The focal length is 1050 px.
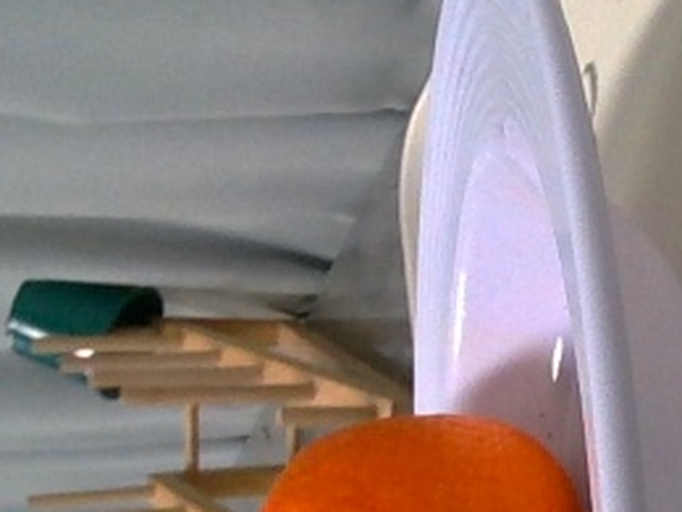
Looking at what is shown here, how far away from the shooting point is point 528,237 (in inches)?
7.66

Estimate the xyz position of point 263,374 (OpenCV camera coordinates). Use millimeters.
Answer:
(-37, 58, 521)

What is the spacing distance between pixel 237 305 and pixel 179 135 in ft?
0.771

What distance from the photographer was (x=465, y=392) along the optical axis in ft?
0.754

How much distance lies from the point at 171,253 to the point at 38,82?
0.237 metres

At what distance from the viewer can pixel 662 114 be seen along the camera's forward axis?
0.739 ft

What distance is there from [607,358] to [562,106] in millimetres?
22

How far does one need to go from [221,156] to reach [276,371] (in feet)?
0.348

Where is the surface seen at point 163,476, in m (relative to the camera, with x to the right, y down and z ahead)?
(-0.112, 0.141, 0.677)

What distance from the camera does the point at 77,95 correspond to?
15.76 inches

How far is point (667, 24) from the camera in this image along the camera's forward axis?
0.734 ft

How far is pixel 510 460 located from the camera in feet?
0.536

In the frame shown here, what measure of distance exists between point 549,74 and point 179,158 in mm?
388

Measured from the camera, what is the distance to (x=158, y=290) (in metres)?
0.657

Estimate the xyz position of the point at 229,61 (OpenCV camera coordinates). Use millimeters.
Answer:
(-39, -69, 401)

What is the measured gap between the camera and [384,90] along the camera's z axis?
0.433 metres

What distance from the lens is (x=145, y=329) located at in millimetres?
639
